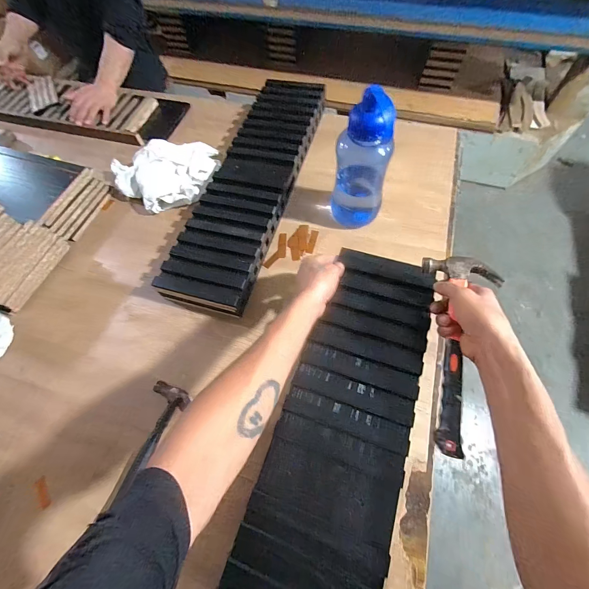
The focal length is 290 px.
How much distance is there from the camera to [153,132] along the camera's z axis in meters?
0.866

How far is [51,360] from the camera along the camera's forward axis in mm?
563

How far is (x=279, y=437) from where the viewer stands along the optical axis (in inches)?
15.64

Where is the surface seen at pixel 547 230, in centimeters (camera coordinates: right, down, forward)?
(135.9, -34.2, 153.9)

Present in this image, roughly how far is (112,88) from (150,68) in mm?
251

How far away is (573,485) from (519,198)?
6.155 feet

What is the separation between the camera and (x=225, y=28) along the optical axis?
5.586 ft

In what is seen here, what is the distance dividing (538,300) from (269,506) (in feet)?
5.836

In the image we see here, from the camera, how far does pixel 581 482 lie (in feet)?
0.813

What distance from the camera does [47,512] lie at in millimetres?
446

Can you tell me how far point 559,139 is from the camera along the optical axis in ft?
5.119

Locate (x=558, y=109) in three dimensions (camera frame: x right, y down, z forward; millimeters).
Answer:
(1448, -1012, 1570)

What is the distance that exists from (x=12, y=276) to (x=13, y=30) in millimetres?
982

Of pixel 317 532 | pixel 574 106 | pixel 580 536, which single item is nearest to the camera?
pixel 580 536

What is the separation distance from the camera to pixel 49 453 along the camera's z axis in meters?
0.476

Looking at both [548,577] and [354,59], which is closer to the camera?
[548,577]

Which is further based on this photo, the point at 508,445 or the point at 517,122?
the point at 517,122

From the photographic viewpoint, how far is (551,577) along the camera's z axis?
23.7 centimetres

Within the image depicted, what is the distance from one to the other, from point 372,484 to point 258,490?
0.483 feet

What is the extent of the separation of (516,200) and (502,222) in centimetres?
13.5

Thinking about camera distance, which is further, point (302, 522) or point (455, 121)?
point (455, 121)

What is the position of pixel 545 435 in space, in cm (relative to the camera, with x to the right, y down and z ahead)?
(23.6, 13.3, 26.9)

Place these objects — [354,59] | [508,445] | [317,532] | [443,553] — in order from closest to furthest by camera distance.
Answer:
[508,445] → [317,532] → [443,553] → [354,59]
